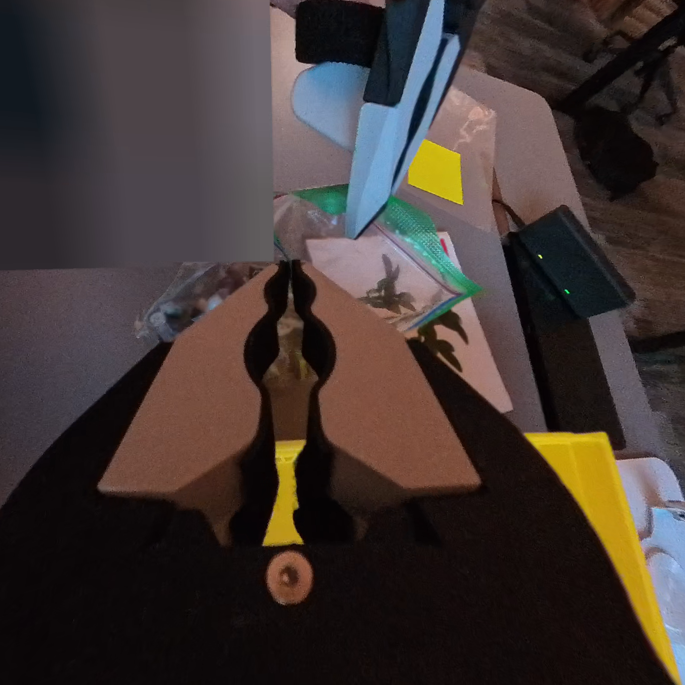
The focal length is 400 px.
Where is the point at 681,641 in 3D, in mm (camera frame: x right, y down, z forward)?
(297, 264, 433)

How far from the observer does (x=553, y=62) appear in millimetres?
2282

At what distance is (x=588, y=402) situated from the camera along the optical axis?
48.4cm

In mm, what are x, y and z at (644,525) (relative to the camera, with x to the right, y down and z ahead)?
(293, 177, 463)

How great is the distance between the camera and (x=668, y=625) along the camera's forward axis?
1.410 ft

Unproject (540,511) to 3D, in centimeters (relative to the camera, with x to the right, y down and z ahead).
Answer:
(2.9, 2.5, 6.9)

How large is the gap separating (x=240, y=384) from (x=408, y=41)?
0.136 metres

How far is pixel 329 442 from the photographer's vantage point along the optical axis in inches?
2.92

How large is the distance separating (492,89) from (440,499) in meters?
0.673

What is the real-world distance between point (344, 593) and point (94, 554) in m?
0.035

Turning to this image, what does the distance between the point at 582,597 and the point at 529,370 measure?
1.389ft

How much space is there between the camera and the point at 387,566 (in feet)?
0.183

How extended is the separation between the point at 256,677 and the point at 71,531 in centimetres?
3.4

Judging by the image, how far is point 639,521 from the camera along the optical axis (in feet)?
1.511

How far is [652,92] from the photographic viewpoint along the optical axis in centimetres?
274.7

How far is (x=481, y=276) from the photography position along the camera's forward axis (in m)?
0.458

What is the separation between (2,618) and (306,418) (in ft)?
0.890

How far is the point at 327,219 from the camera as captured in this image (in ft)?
0.662
